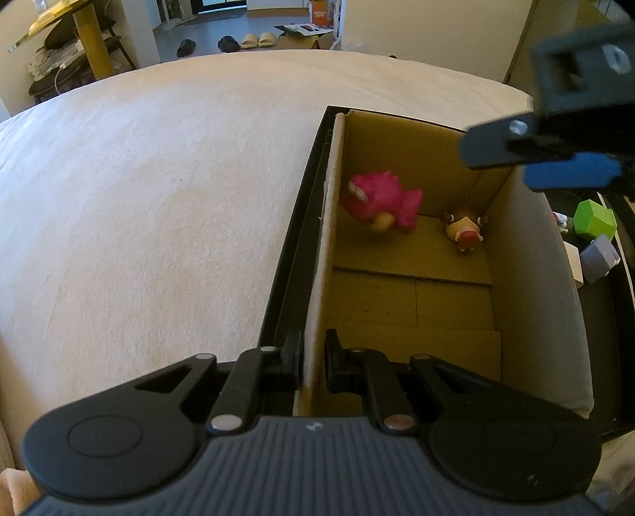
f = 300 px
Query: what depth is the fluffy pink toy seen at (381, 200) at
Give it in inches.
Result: about 8.1 in
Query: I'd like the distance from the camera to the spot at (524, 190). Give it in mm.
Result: about 170 mm
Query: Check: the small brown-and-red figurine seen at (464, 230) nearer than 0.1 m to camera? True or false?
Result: false
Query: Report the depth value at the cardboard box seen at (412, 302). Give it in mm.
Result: about 207 mm
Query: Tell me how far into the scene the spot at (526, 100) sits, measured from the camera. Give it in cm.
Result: about 39.8 cm
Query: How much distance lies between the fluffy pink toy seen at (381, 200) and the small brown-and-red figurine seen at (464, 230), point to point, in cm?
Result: about 7.5 cm
